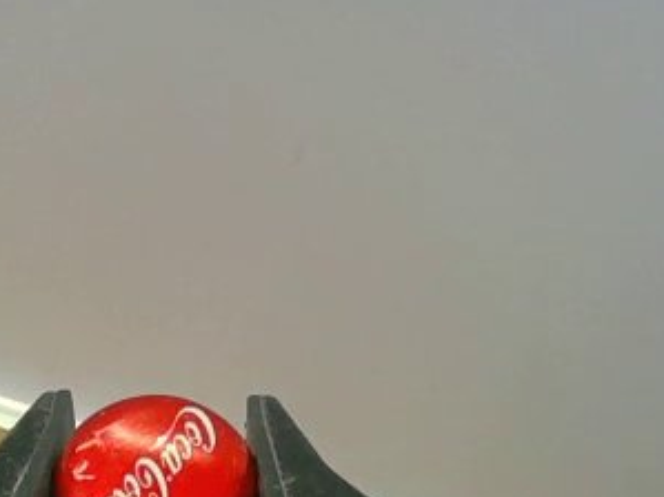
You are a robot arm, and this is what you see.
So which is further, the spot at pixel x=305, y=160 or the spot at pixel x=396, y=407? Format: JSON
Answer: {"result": "spot at pixel x=396, y=407"}
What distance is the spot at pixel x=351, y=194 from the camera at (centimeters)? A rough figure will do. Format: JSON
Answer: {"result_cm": 58}
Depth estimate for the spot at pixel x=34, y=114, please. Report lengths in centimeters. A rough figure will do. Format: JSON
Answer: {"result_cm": 57}
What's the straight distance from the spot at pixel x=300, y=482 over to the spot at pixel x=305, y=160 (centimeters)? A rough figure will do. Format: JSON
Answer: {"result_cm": 48}
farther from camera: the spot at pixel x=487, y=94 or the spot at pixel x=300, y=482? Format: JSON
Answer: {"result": "spot at pixel x=487, y=94"}
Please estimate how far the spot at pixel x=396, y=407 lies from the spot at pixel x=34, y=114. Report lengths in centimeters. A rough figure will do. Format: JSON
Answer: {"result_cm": 35}
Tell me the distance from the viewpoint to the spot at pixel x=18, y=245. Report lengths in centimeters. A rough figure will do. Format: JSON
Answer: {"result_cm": 63}
